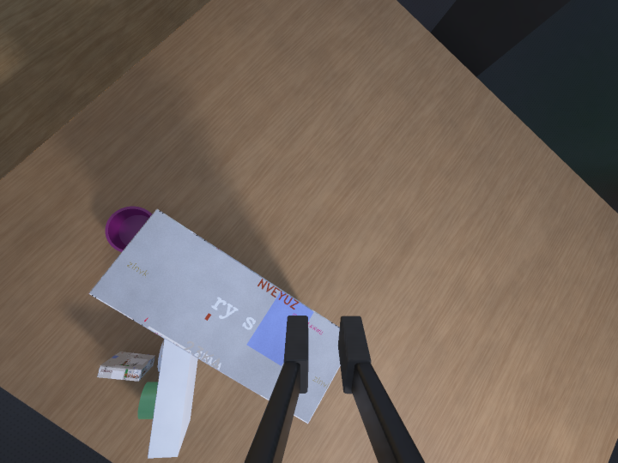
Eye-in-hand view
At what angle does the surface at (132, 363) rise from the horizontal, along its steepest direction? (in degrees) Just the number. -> 90
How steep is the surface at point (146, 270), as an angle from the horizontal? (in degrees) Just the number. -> 0
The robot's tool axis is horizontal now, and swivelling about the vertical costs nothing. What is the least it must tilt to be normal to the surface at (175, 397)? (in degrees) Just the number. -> 90
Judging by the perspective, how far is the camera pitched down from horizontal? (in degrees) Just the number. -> 76
